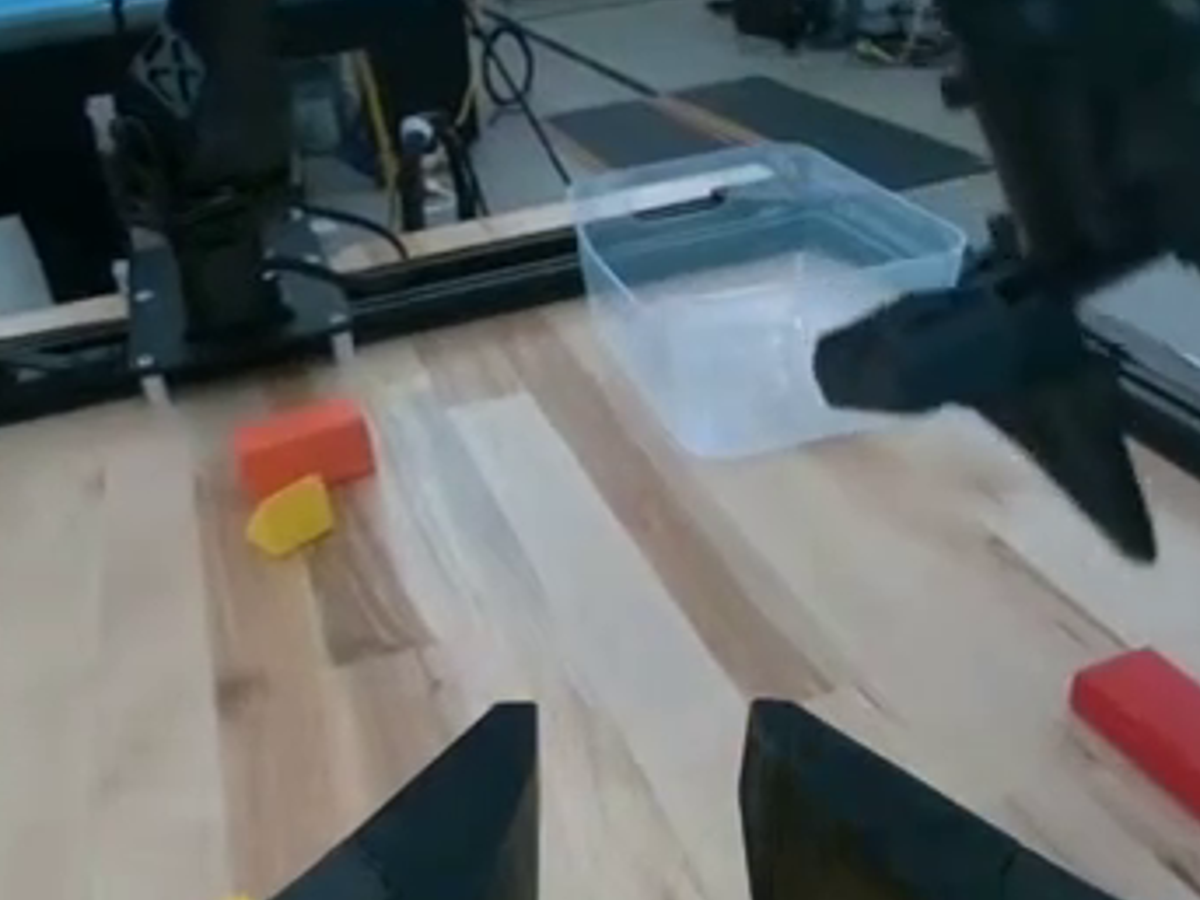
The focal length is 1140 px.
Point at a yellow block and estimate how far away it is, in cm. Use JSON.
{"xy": [292, 520], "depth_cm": 48.7}
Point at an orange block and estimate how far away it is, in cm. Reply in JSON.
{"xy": [306, 442], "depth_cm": 51.4}
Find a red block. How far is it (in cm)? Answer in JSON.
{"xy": [1177, 730], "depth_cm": 33.6}
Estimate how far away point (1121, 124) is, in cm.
27.4
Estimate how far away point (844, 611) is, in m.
0.42
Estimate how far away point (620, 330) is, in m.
0.57
